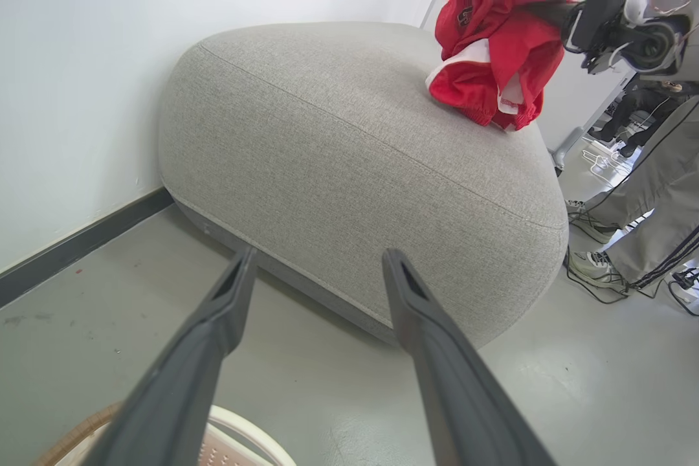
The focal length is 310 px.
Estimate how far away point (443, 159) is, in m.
0.345
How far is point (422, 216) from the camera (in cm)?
34.7
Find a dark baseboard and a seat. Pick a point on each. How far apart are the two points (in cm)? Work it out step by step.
Dark baseboard: pixel (33, 272), depth: about 40.1 cm
Seat: pixel (356, 161), depth: about 34.8 cm
Difference in the image plane: about 44.7 cm
Depth difference = 40.1 - 34.8 = 5.3 cm
Distance = sqrt(difference in the image plane^2 + depth difference^2) = sqrt(44.7^2 + 5.3^2) = 45.0 cm
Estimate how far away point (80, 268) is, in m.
0.454
